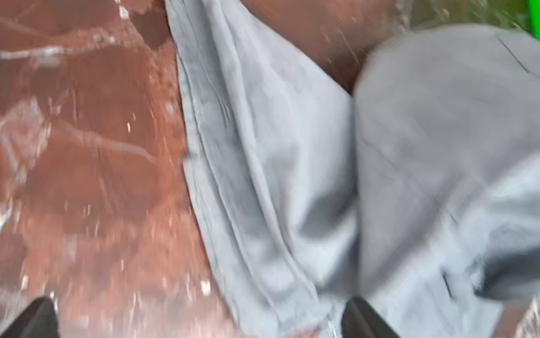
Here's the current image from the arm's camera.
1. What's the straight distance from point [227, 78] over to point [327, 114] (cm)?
~7.0cm
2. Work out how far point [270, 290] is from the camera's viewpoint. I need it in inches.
Roughly 10.7in from the viewpoint.
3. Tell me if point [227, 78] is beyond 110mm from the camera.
Yes.
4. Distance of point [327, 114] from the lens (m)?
Somewhere near 0.256m.
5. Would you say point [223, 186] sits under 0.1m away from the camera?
No.
